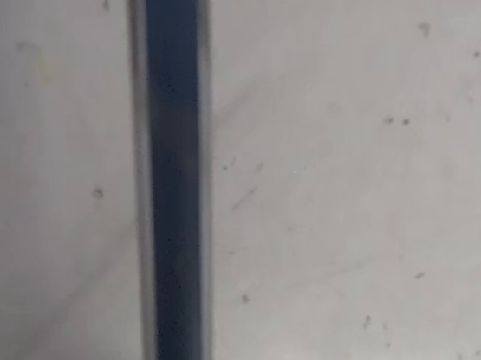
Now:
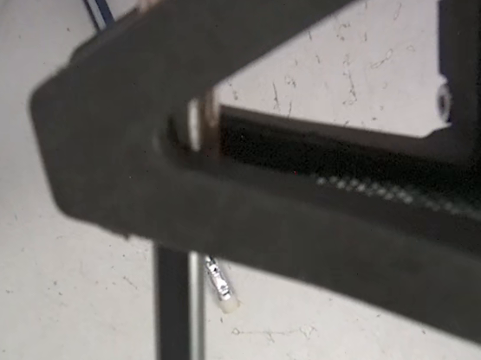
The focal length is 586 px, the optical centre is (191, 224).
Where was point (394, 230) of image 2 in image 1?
moved
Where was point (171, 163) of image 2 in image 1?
moved
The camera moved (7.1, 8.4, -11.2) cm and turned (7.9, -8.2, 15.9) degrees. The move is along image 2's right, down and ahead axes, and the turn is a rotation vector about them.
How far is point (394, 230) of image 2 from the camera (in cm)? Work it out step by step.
In image 1: it moved, so can't triangulate
Depth by eye ≈ 6.0 cm
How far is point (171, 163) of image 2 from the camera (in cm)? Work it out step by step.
In image 1: it moved, so can't triangulate
Depth by eye ≈ 6.5 cm
